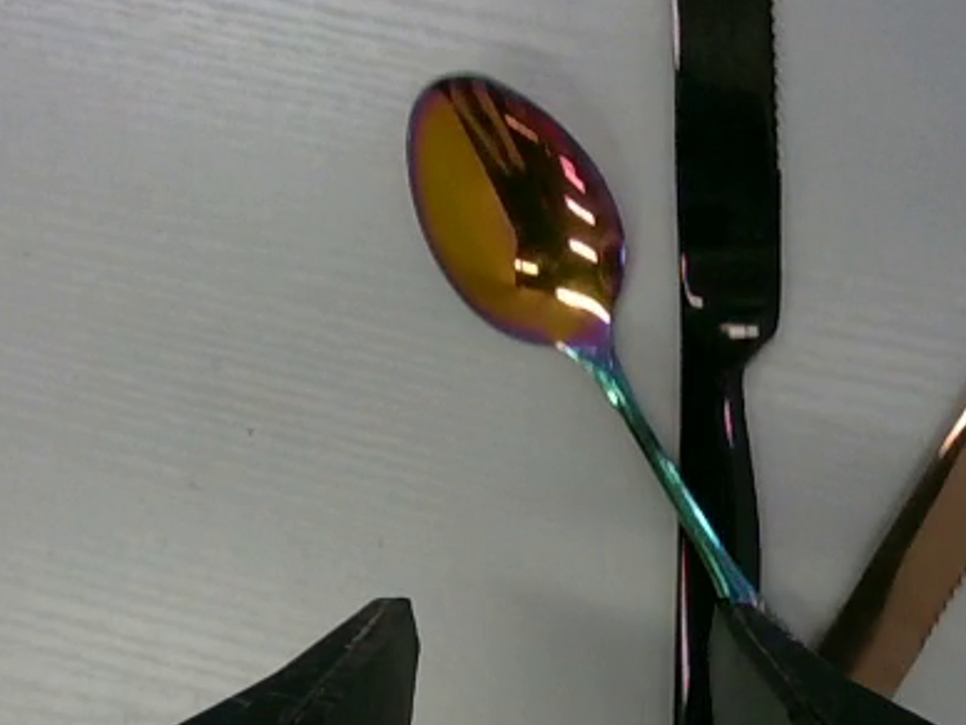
[request] If the gold knife @ (x=939, y=531) were pushed toward the right edge of the photo, would it get horizontally farther from the spoon @ (x=519, y=215)? Return JSON.
[reply] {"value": "yes"}
[request] Viewing this image upside down (turned, not mirrored), which side of the spoon @ (x=519, y=215) is the gold knife @ (x=939, y=531) on, right or left? Return JSON.
[reply] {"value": "left"}
